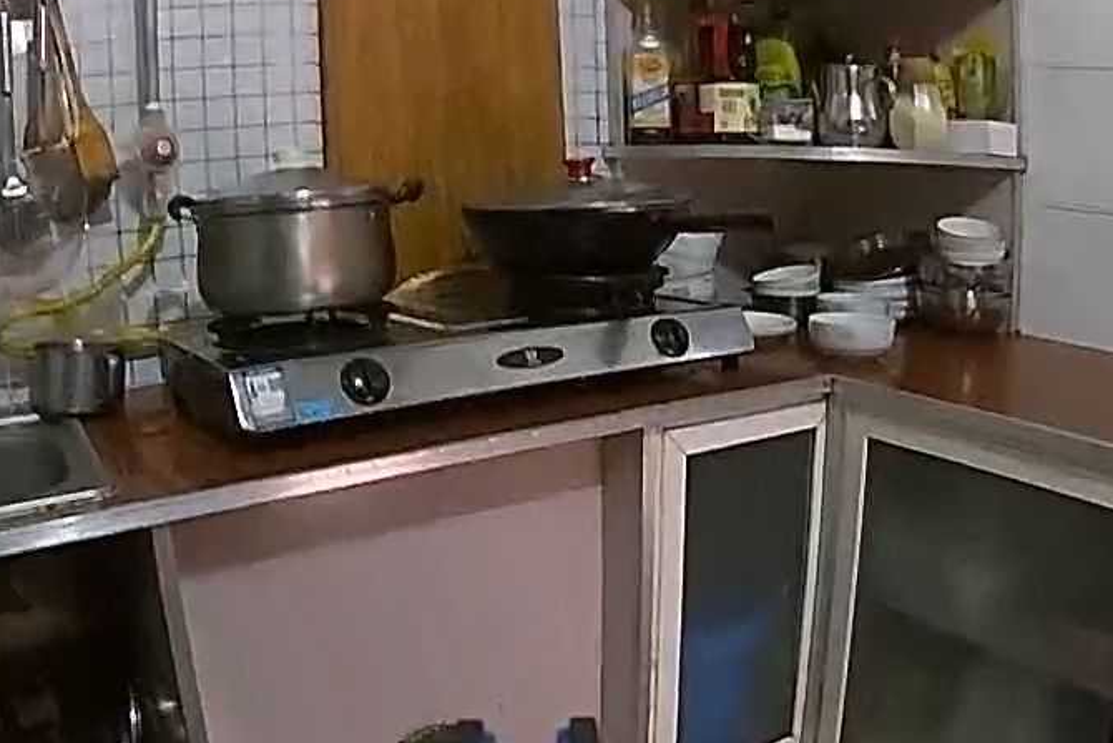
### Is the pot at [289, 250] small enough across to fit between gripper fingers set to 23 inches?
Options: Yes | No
Yes

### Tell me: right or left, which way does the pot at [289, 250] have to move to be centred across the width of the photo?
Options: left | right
right

